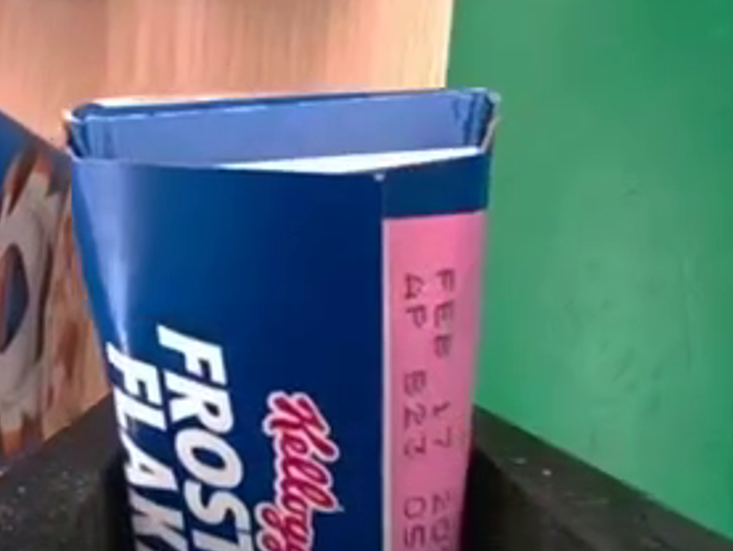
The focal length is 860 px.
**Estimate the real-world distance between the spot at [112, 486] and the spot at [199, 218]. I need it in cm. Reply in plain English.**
Straight-line distance, the spot at [112, 486] to the spot at [199, 218]: 3.0 cm.

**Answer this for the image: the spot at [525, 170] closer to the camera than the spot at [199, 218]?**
No.

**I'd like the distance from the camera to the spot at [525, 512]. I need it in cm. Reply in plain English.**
The depth of the spot at [525, 512] is 8.1 cm.

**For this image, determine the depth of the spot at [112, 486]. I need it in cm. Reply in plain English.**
The spot at [112, 486] sits 7.9 cm from the camera.

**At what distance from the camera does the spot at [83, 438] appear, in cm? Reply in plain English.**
The distance between the lens and the spot at [83, 438] is 8.5 cm.

